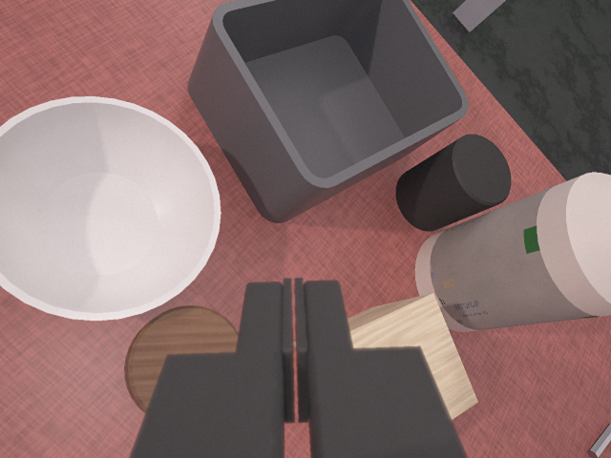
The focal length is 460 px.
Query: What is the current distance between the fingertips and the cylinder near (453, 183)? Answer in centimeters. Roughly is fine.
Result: 19 cm.
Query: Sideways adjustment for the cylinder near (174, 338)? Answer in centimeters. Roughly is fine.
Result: Left: 5 cm.
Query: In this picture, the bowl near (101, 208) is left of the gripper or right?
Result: Left.
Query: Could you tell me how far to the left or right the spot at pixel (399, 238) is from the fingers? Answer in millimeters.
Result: Right: 72 mm.
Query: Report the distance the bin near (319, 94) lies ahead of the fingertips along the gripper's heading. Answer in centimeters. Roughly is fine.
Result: 23 cm.
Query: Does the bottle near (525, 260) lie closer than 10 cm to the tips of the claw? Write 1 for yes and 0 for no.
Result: 0
